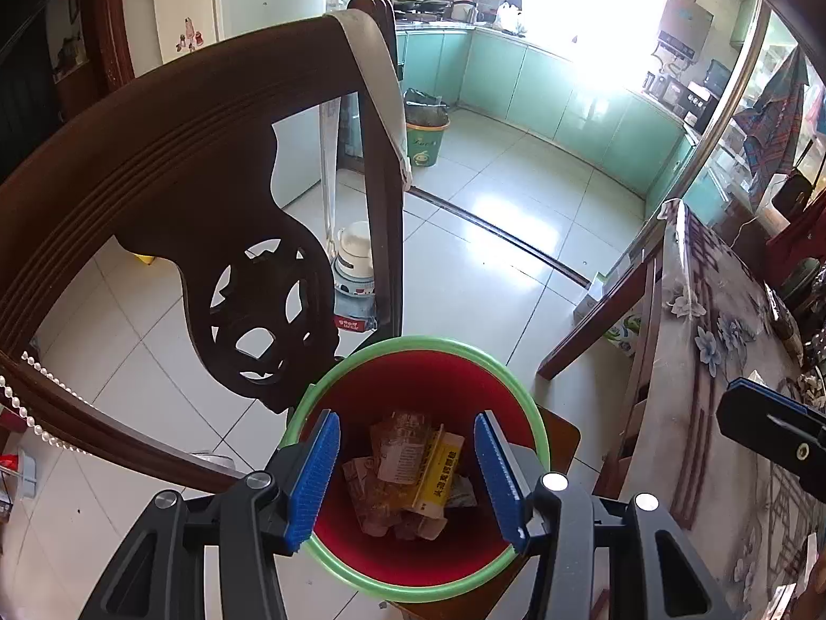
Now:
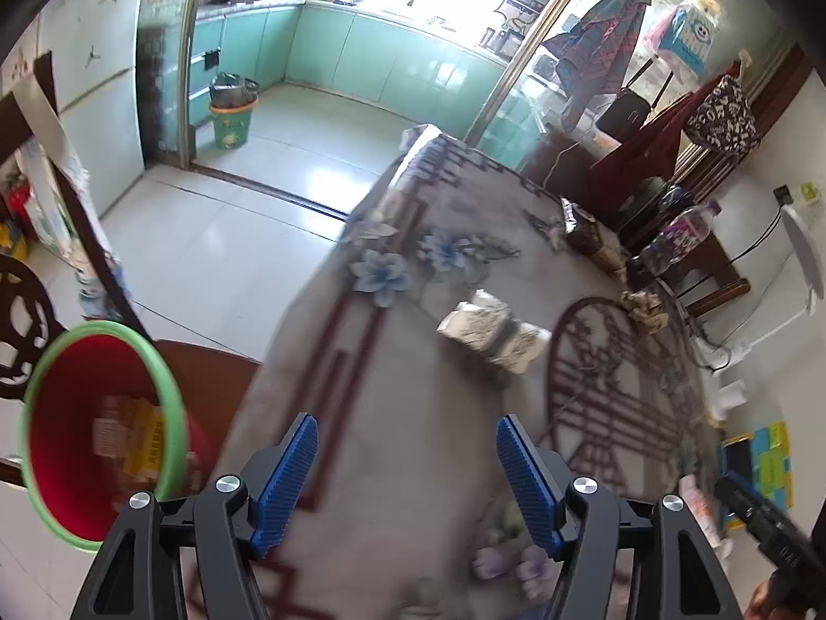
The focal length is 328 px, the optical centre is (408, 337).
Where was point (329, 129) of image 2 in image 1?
[513, 162]
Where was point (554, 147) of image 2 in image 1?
[737, 218]
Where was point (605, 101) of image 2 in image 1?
[780, 180]
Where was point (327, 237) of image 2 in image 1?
[526, 273]
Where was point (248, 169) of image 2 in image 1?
[442, 190]
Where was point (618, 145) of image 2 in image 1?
[787, 223]
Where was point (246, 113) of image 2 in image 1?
[439, 134]
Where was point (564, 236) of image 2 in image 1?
[770, 321]
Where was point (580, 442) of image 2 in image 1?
[778, 491]
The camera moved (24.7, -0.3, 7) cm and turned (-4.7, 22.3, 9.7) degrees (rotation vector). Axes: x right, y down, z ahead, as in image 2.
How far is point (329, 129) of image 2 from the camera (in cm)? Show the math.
Same point in image 1: (513, 162)
Lens distortion: too large to triangulate
Estimated depth ≈ 168.6 cm
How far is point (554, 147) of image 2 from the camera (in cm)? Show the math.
Same point in image 1: (737, 218)
Lens distortion: too large to triangulate
Estimated depth ≈ 87.0 cm
